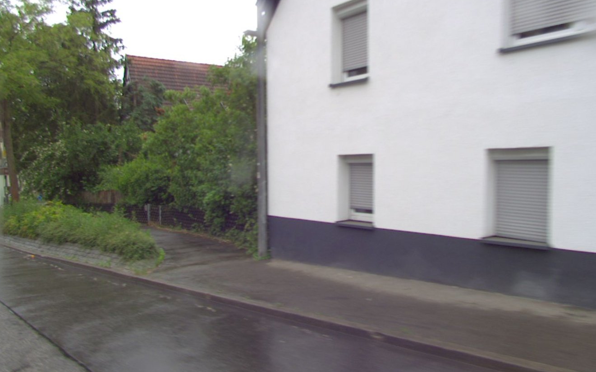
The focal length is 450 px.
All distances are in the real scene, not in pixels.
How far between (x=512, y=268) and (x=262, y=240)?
4.61 m

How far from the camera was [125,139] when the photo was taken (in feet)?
74.9

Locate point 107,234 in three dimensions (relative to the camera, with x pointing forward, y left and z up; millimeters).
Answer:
(10345, 4367, -1082)

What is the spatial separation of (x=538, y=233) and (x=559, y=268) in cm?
52

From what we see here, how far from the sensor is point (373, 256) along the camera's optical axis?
6.79 m

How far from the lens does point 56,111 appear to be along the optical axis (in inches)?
1104

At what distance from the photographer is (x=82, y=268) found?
9.85m

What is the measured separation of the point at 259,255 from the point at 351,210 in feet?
8.04

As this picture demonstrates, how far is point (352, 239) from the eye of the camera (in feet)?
23.4

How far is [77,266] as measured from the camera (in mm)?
10043

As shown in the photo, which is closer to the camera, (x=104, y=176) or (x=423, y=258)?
(x=423, y=258)

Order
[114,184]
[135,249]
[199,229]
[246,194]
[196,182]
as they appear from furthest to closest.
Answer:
1. [114,184]
2. [196,182]
3. [199,229]
4. [246,194]
5. [135,249]

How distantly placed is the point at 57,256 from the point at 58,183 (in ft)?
38.7

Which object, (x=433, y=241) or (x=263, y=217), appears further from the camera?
(x=263, y=217)

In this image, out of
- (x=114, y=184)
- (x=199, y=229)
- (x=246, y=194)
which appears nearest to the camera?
(x=246, y=194)

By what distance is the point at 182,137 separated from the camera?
45.3 ft

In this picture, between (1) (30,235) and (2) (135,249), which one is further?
(1) (30,235)

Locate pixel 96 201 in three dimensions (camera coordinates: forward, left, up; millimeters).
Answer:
(21648, 9641, -716)

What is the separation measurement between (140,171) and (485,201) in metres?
14.5

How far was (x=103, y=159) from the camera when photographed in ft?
72.6

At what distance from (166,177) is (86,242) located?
705 centimetres

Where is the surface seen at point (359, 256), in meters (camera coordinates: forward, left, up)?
(7.04, -0.98, -1.08)

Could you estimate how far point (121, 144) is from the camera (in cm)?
2224
